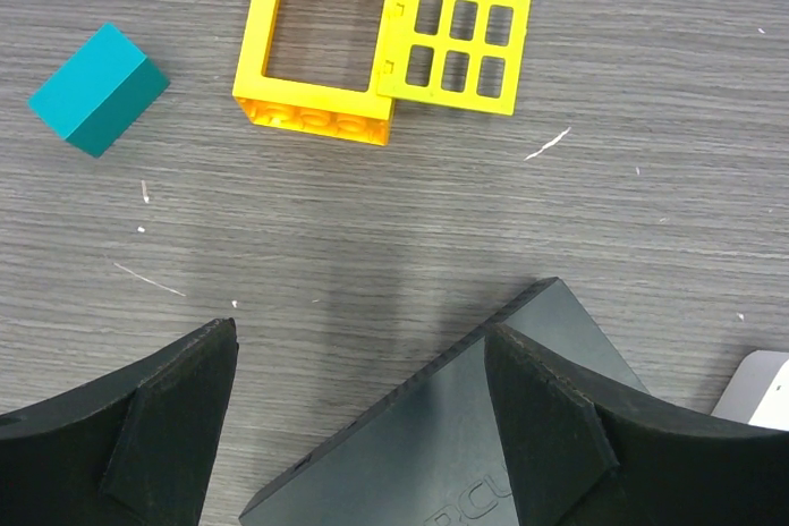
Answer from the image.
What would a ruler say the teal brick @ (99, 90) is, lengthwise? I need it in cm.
5 centimetres.

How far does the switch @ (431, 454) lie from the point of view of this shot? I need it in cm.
19 centimetres.

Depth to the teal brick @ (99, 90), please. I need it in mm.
204 millimetres.

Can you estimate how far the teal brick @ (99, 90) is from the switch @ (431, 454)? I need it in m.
0.20 metres.

